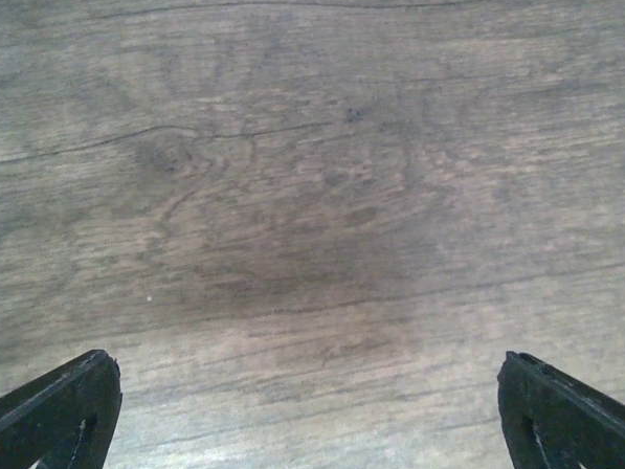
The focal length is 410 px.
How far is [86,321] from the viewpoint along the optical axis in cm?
12.9

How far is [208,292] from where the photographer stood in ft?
0.435

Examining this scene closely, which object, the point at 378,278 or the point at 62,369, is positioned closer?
the point at 62,369

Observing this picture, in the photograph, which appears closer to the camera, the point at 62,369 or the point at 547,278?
the point at 62,369

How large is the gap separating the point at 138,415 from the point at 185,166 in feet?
0.267

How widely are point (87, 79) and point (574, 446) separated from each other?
16.2 cm

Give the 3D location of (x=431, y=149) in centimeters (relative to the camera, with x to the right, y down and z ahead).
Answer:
(4.1, -3.0, 14.2)

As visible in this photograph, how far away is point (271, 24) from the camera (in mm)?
140

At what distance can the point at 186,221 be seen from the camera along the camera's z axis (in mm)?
134

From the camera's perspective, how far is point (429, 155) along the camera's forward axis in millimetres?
141

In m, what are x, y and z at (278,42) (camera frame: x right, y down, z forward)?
(-0.012, -0.066, 0.140)

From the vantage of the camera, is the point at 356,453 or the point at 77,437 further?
the point at 356,453

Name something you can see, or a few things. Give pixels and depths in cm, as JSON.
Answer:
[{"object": "grained wooden table", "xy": [305, 188], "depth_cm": 13.7}]

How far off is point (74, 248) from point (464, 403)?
138 mm

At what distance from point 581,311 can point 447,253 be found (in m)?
0.051

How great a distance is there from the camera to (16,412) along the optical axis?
6.3 centimetres

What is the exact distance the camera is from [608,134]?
0.483 feet

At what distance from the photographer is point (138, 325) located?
0.130 metres
